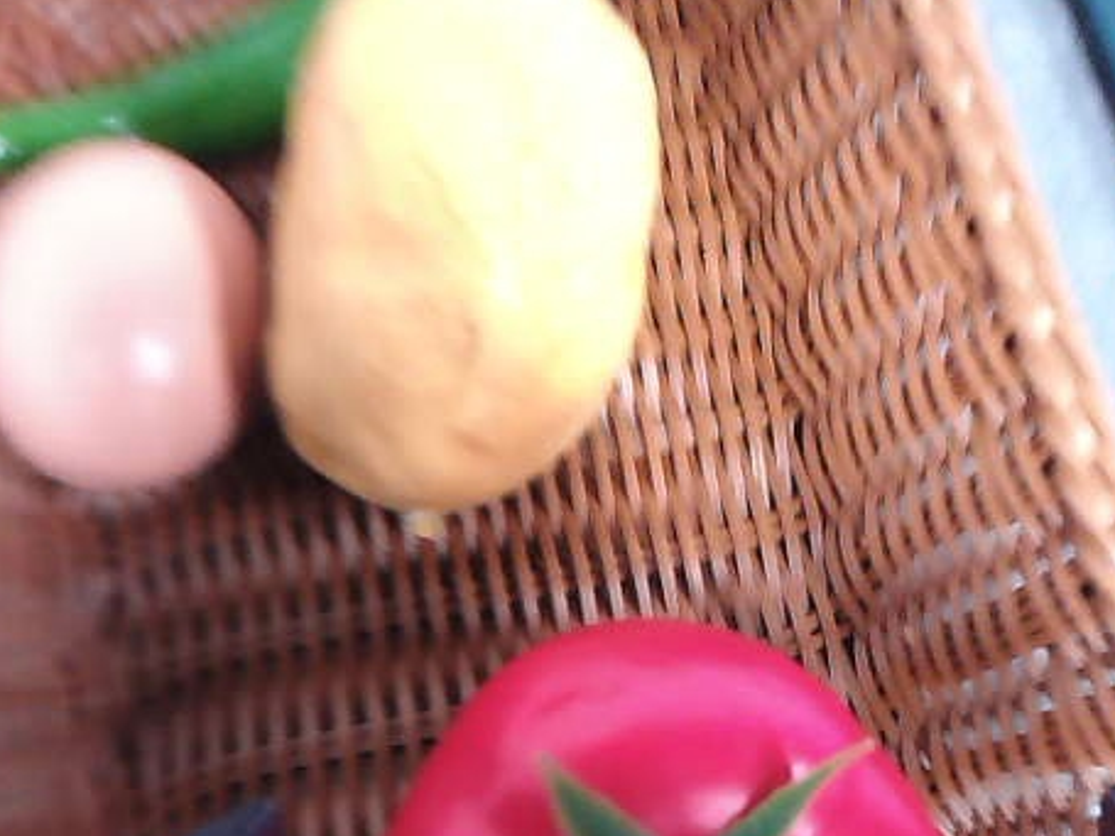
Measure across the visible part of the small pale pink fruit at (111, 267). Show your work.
Actual size ≈ 5.6 cm
Edge pixels: (111, 140), (111, 491)
Size in the image = 491 - 140 = 351 px
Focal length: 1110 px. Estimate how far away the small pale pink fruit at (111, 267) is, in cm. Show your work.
Depth = focal length · actual size / size in the image = 1110 · 5.6 / 351 = 17.7 cm
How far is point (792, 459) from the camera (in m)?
0.224
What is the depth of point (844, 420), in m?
0.214
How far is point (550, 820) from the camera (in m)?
0.129
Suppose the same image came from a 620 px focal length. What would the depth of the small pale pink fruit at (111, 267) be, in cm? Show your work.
Depth = focal length · actual size / size in the image = 620 · 5.6 / 351 = 9.9 cm
